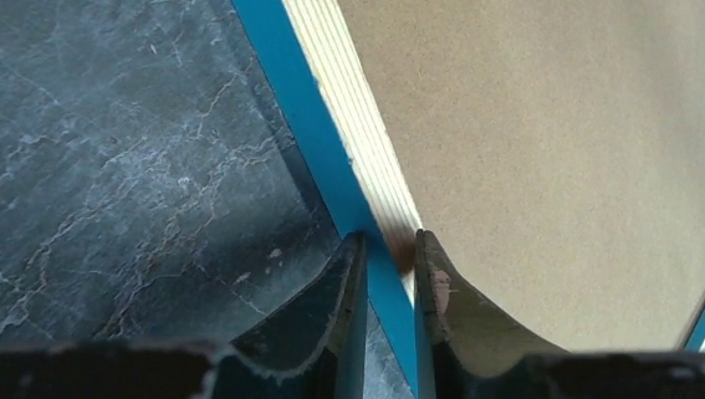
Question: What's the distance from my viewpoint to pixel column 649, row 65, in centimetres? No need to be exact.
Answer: Around 26 centimetres.

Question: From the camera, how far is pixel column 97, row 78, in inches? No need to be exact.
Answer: Around 5 inches.

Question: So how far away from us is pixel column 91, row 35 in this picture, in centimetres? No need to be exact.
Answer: Around 11 centimetres.

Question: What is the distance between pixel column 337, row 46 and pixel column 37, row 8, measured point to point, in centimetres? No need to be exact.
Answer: Around 6 centimetres.

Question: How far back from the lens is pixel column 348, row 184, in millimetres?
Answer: Around 138 millimetres.

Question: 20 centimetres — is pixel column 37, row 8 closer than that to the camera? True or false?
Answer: True.

